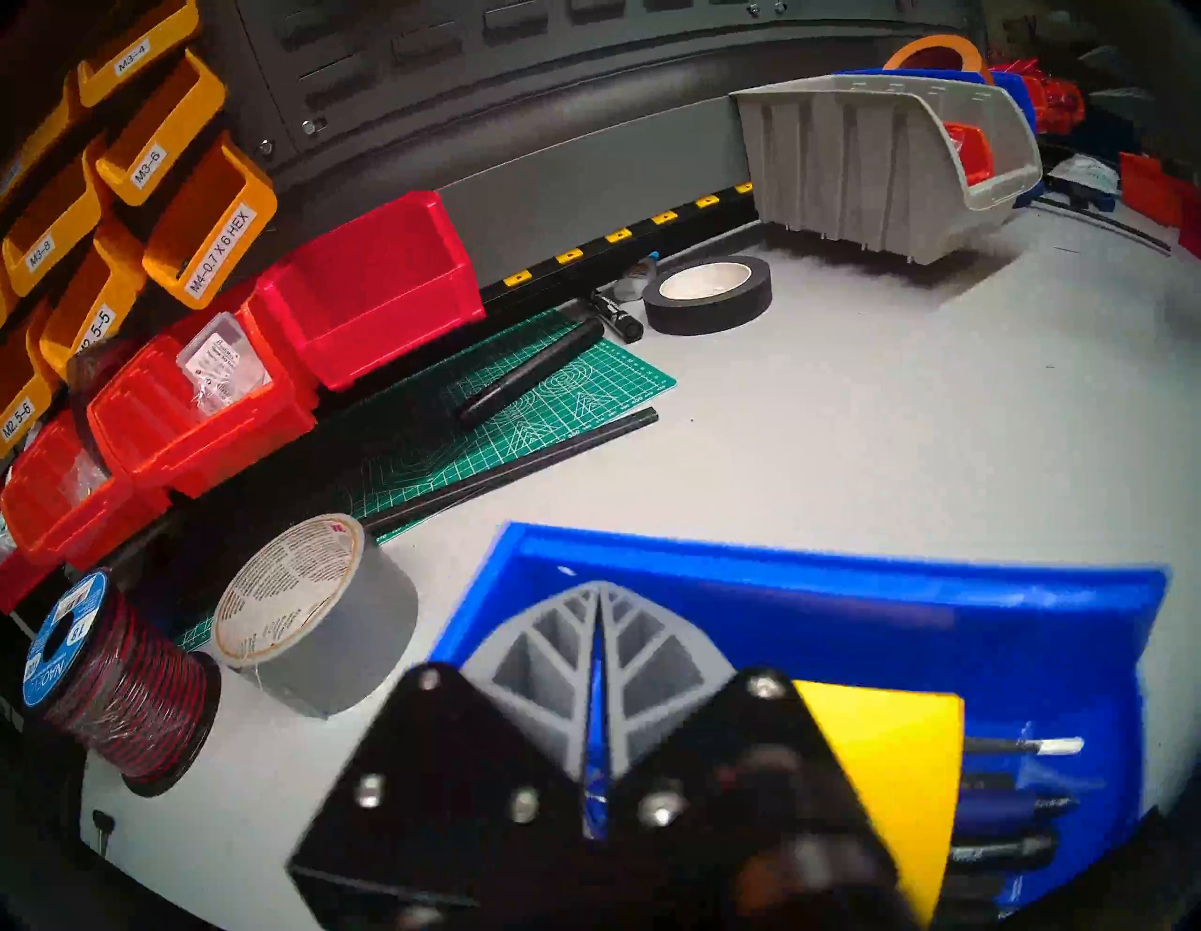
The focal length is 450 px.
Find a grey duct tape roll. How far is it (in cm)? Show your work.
Pixel: (323, 637)
Edge pixels: (257, 683), (381, 550)
Size in pixels = √((381 − 257)² + (683 − 550)²) = 182 px
Real size ≈ 7.7 cm
Distance from the camera = focal length × real size / size in pixels = 450 × 7.7 / 182 = 19.0 cm
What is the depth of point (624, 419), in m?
0.29
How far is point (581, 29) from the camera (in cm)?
31.8
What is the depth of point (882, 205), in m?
0.31
